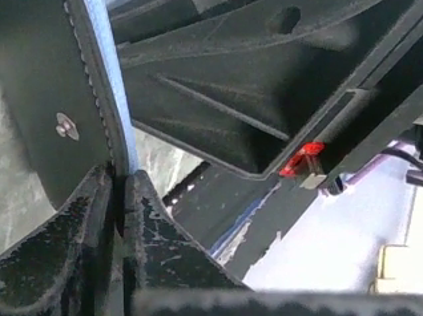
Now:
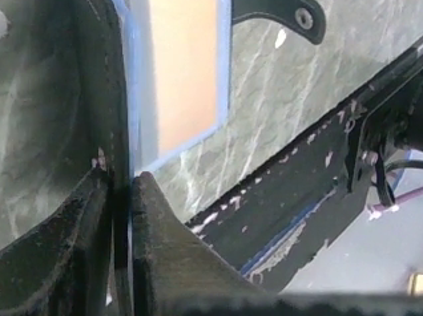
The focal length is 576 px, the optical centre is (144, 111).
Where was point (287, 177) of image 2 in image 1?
[224, 179]
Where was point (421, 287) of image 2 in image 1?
[390, 263]
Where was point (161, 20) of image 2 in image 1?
hidden
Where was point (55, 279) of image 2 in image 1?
on the gripper
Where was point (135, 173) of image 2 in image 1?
on the gripper
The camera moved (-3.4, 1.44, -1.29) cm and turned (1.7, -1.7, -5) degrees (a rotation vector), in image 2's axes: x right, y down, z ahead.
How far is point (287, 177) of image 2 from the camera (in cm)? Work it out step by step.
Match in image 1: (224, 179)
Lens distortion: small
With the camera's turn undone = (224, 179) rotated by (-1.7, 1.7, 5) degrees = (235, 204)
Parallax in x = 235 − 287 = -52 px
Pixels from centre = 235 − 144 = 91 px
Depth = (focal length × move right − pixels from centre × move ahead) / parallax = (576 × (-3.4) − 91 × (-1.29)) / (-52) = (-1958.4 − (-117.39)) / (-52) = -1841.01 / (-52) = 35.4 cm
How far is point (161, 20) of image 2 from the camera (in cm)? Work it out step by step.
Match in image 1: hidden, so can't triangulate
Depth by eye ≈ 20.8 cm
